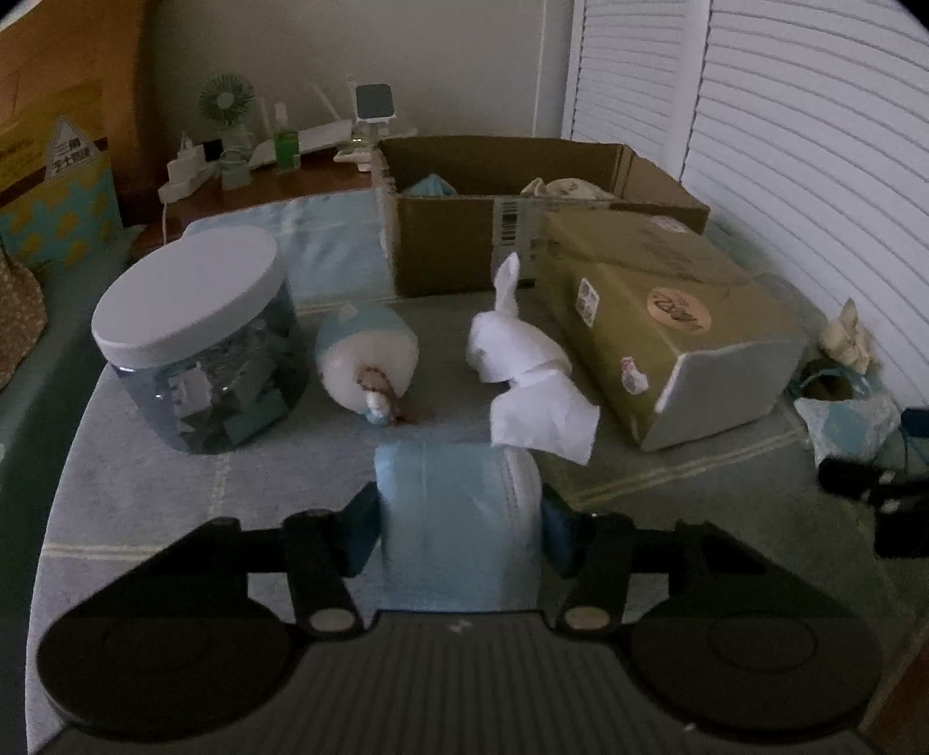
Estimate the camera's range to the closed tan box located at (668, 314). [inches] 6.1 in
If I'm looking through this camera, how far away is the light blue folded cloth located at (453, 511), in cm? 11.6 cm
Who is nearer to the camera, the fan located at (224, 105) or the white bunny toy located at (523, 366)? the white bunny toy
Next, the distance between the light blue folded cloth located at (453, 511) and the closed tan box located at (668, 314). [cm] 11.2 cm
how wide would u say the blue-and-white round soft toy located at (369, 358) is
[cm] 4.5 cm
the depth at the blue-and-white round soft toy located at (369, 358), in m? 0.169 m
